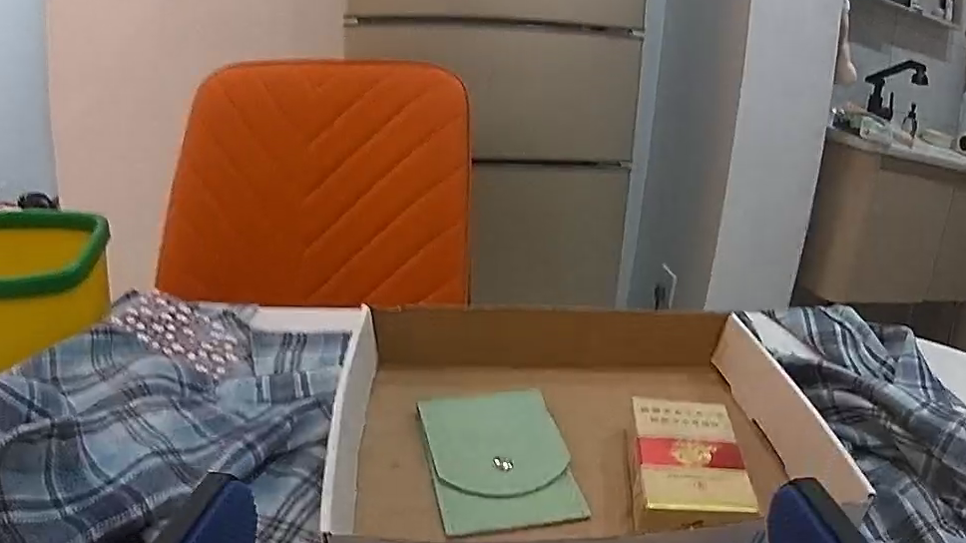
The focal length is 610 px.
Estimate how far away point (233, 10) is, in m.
1.280
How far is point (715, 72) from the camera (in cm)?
122.4
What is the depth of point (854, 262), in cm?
132.0
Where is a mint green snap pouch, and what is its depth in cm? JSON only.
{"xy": [496, 453], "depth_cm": 30.1}
